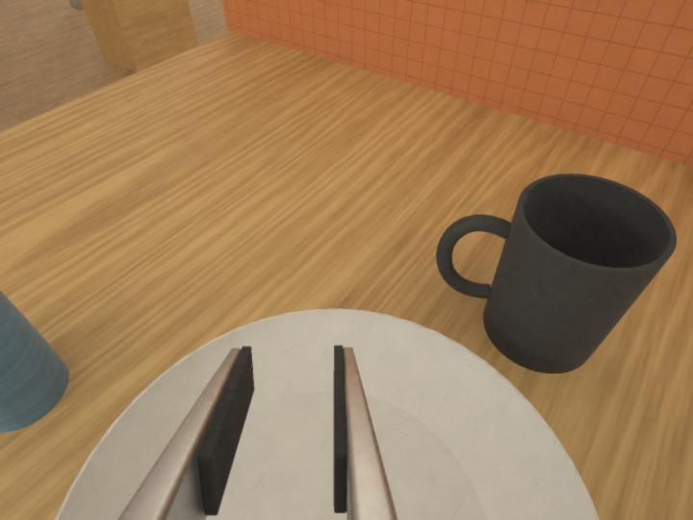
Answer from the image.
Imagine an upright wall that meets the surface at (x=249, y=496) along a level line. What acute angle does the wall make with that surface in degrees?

90°

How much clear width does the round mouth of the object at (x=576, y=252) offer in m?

0.070 m

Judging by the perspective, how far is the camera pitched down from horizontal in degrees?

47°

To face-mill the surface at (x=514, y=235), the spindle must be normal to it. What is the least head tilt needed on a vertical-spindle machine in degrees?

89°

